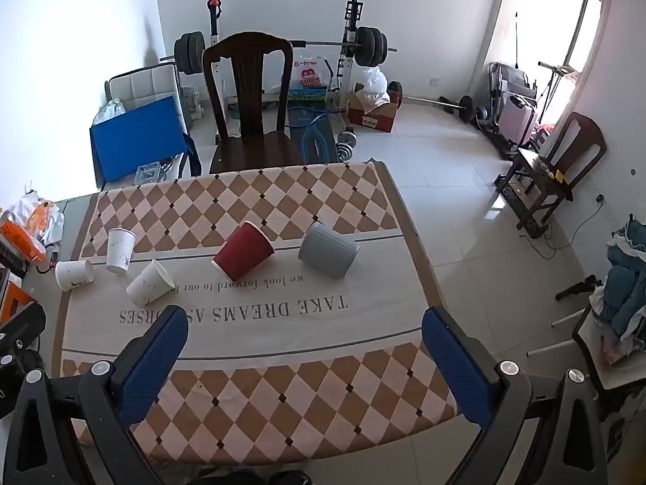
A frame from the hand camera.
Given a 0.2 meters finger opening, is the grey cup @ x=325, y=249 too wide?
No
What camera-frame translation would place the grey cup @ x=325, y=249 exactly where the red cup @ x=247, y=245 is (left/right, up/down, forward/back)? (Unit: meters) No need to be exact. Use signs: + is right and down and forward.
-0.15, -0.01, 0.00
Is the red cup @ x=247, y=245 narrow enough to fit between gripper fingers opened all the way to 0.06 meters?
No
